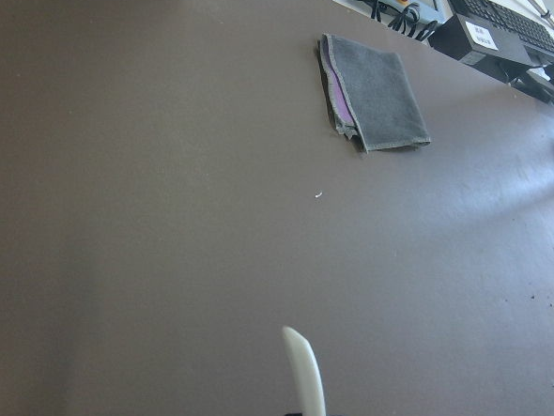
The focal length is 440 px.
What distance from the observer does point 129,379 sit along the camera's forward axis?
0.815 ft

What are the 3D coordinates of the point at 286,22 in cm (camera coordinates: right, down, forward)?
(1.0, -19.4, 45.5)

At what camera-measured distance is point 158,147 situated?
317 mm

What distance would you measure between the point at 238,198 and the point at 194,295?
84mm

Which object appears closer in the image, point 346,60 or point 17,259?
point 17,259

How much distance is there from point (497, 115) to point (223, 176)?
1.588 ft

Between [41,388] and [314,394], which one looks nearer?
[314,394]

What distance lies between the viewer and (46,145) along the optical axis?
27.6 cm

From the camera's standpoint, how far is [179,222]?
0.30m

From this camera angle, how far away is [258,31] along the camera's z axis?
0.43 meters

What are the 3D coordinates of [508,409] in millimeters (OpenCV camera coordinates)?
(216, 189, 403)

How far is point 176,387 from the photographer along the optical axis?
0.26 m

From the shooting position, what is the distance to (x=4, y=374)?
8.67 inches

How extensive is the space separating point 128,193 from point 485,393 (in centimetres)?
35.5

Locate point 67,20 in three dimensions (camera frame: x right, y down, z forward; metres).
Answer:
(-0.152, -0.136, 0.318)

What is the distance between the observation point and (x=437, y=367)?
0.38 m

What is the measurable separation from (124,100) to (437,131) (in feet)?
1.22

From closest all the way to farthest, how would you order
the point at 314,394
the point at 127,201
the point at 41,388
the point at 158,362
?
the point at 314,394 < the point at 41,388 < the point at 158,362 < the point at 127,201

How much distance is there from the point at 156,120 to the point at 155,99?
0.76 inches

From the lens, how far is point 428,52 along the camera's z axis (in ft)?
1.96

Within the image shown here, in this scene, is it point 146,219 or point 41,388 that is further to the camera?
point 146,219

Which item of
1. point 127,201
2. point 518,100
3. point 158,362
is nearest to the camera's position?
point 158,362

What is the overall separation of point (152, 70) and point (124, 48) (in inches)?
1.01
